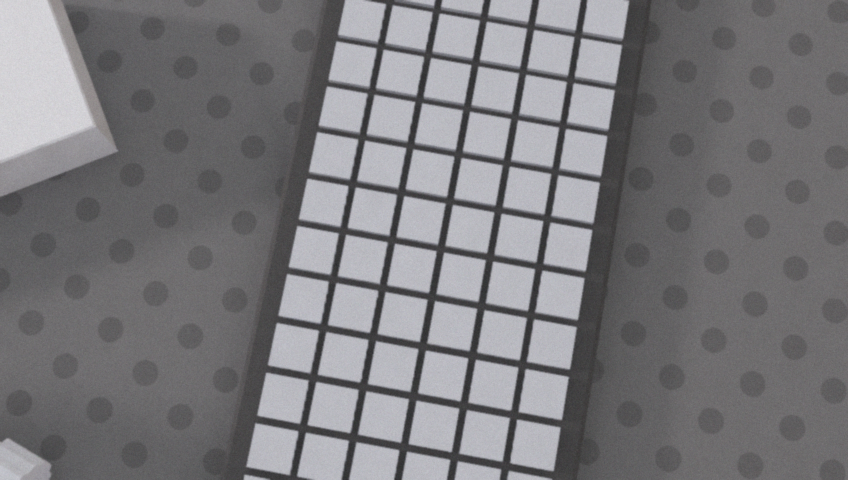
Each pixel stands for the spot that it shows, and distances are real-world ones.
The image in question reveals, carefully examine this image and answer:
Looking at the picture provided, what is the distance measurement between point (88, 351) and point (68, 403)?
0.069 feet

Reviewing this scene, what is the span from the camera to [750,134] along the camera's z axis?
49.5 cm

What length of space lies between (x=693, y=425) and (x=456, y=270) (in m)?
0.11

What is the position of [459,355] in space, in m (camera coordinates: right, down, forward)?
(0.013, 0.043, 0.462)

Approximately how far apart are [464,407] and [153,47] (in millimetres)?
194

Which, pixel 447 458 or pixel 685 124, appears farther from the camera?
pixel 685 124

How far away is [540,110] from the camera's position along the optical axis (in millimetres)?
479

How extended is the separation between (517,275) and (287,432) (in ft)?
0.34

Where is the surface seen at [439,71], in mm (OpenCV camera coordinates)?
(6, -66, 483)

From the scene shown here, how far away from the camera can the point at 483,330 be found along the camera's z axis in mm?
461

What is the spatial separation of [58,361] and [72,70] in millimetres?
112

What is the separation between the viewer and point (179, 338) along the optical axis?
0.48 m

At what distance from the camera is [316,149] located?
0.48 m

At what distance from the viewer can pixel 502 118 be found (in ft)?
1.57

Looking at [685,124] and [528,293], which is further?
[685,124]

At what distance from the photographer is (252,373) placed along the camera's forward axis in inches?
18.14

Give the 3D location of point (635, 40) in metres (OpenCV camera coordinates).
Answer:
(0.084, -0.079, 0.489)

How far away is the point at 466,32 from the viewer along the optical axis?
486 millimetres

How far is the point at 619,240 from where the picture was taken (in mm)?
486

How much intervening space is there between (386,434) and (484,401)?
3.8 cm

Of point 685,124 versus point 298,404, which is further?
point 685,124
